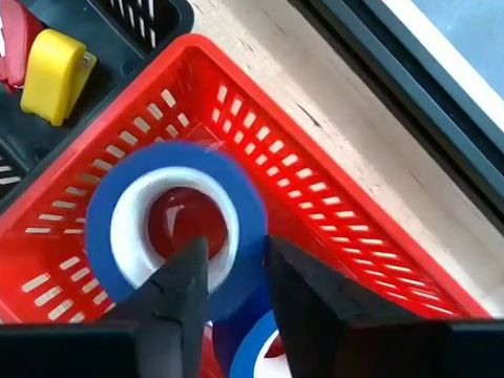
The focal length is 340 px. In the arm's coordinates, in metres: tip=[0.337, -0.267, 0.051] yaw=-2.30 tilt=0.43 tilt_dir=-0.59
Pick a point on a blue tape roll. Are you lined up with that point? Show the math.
Blue tape roll: at (179, 223)
Where the gripper would land: (238, 246)
Gap right in the image ≈ -0.027 m
Gap up in the image ≈ 0.006 m
Image right, in the arm's axes = (cos(yaw), sin(yaw)) = (cos(-2.30), sin(-2.30)) = (-0.666, -0.746)
Image up, in the arm's axes = (-sin(yaw), cos(yaw)) = (0.746, -0.666)
Move = gap right × image right + gap up × image up = -0.027 × (-0.666, -0.746) + 0.006 × (0.746, -0.666) = (0.022, 0.016) m
New position = tip + move = (0.337, -0.267) + (0.022, 0.016) = (0.359, -0.251) m
Distance to move = √(0.022² + 0.016²) = 0.027 m
Lined up (within 0.02 m)? 0.027 ≥ 0.02, so no
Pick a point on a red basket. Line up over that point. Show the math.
Red basket: at (307, 194)
Where the gripper would land: (238, 246)
Gap right in the image ≈ 0.029 m
Gap up in the image ≈ 0.018 m
Image right, in the arm's axes = (cos(yaw), sin(yaw)) = (cos(-2.30), sin(-2.30)) = (-0.666, -0.746)
Image up, in the arm's axes = (-sin(yaw), cos(yaw)) = (0.746, -0.666)
Move = gap right × image right + gap up × image up = 0.029 × (-0.666, -0.746) + 0.018 × (0.746, -0.666) = (-0.006, -0.034) m
New position = tip + move = (0.337, -0.267) + (-0.006, -0.034) = (0.331, -0.301) m
Distance to move = √((-0.006)² + (-0.034)²) = 0.035 m
Lined up to begin with (within 0.02 m)? 0.035 ≥ 0.02, so no
